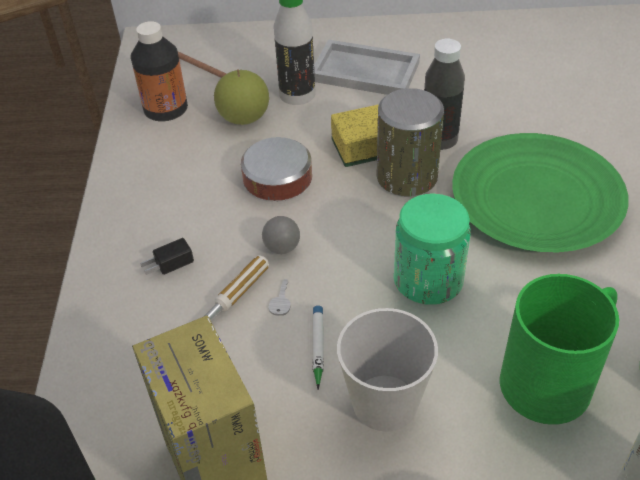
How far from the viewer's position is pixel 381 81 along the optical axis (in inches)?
44.04

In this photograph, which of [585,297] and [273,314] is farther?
[273,314]

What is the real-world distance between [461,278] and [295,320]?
17.9 centimetres

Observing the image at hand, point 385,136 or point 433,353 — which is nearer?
point 433,353

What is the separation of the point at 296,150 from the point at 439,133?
0.577ft

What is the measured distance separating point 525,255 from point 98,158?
1.778ft

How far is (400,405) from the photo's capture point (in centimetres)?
72.7

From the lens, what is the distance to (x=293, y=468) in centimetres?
75.1

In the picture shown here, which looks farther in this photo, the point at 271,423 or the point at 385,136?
the point at 385,136

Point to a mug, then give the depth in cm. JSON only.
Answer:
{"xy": [565, 325], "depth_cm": 79.3}

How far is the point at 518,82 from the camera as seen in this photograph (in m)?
1.130

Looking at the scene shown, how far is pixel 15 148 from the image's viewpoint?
246.8 centimetres

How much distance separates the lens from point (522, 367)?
0.737m

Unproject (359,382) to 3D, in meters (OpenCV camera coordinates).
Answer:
(0.034, 0.122, 0.706)

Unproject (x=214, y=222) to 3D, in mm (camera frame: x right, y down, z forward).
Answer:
(-124, -21, 968)

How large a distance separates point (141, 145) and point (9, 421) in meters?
0.634

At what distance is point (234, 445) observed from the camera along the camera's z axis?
25.34 inches

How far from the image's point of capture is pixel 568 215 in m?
0.950

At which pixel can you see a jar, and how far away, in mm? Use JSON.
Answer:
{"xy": [431, 248], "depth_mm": 807}
